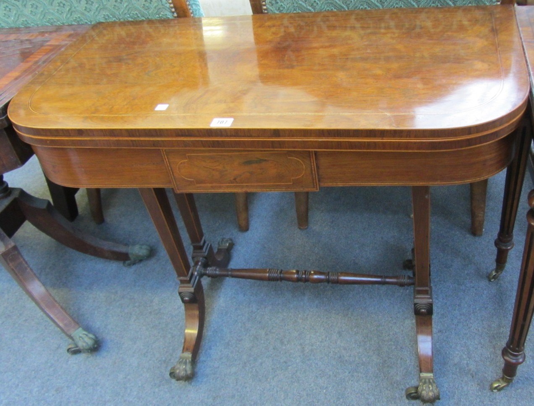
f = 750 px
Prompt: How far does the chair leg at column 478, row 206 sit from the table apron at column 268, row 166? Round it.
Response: 0.7 m

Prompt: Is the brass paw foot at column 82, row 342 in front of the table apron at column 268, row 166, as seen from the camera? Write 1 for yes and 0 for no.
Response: 0

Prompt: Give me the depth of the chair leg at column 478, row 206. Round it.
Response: 1.8 m

